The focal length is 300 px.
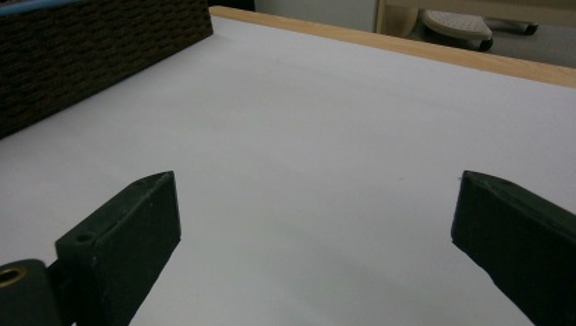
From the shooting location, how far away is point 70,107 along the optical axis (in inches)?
15.21

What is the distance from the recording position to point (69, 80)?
0.375 metres

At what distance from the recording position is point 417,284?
19.1cm

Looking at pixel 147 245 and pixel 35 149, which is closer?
pixel 147 245

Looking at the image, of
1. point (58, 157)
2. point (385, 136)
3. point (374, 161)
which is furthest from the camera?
point (58, 157)

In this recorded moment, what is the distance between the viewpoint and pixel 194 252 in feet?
0.727

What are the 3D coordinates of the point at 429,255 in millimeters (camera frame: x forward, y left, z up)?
(204, -98, -63)

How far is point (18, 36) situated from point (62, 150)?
0.135 meters

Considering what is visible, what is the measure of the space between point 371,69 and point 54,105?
15.99 inches

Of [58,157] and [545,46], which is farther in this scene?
[545,46]

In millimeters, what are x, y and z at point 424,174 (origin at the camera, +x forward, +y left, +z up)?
(256, -117, -9)

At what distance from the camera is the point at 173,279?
20.7 cm

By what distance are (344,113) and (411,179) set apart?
0.110 meters

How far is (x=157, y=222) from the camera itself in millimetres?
80

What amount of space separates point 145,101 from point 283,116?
188 mm

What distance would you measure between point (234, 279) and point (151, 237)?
0.458 ft

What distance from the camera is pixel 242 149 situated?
299mm

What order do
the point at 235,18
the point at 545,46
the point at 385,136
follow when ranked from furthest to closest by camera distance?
the point at 545,46
the point at 235,18
the point at 385,136

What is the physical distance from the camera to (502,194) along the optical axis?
0.078m

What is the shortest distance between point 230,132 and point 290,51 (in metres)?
0.195

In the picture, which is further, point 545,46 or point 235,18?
point 545,46

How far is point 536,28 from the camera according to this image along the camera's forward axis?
1.588 m

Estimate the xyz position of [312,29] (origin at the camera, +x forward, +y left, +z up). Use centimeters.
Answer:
(54.2, -4.5, 24.2)
